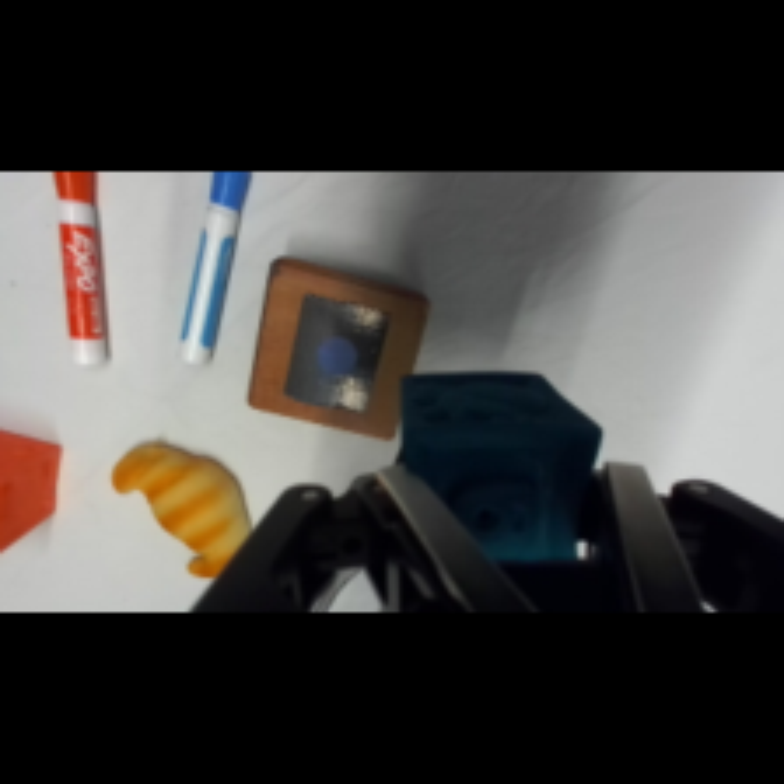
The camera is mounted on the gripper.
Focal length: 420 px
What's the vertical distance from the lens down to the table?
The camera is at 275 mm.
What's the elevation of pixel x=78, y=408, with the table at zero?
It's 0 mm up.
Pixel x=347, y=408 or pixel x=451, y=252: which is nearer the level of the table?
Pixel x=451, y=252 is lower.
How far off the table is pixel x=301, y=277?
It's 38 mm up.
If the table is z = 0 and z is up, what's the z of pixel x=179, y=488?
Its height is 19 mm.
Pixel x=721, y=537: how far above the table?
It's 189 mm up.
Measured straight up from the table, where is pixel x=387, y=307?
Its height is 37 mm.
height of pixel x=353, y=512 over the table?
It's 178 mm up.
